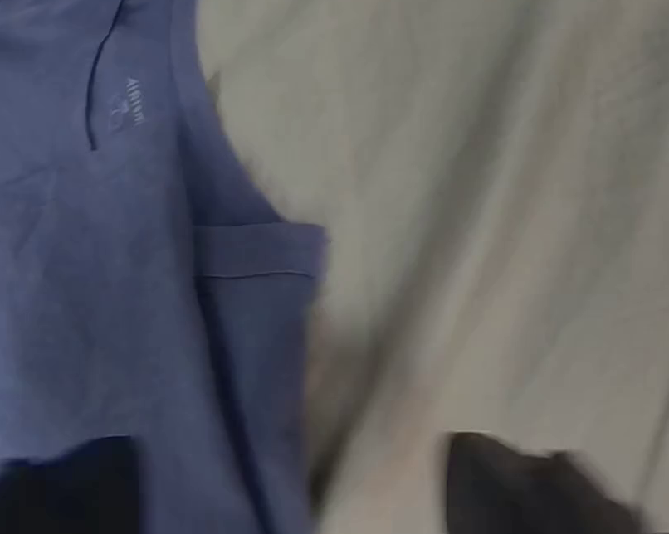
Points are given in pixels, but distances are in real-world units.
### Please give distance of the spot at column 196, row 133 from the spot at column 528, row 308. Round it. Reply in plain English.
It's about 0.14 m.

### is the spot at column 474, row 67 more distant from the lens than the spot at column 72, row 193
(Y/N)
N

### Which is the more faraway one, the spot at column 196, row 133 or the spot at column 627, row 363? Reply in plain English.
The spot at column 196, row 133 sits farther back.

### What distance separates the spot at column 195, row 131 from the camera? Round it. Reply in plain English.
Maybe 0.18 m.

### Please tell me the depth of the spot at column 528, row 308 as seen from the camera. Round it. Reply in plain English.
Depth: 0.15 m.

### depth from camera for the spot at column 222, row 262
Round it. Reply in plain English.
About 0.17 m from the camera.

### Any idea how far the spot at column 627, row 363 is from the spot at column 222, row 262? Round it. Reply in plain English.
The distance is about 0.15 m.

